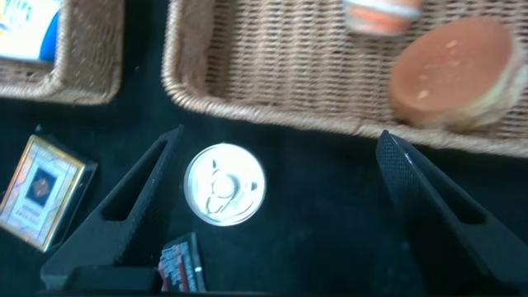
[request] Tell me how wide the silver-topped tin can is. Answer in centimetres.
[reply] 6.8 cm
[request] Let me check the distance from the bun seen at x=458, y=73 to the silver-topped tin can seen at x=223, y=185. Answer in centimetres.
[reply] 18.0 cm
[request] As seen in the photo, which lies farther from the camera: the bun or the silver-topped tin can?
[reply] The silver-topped tin can
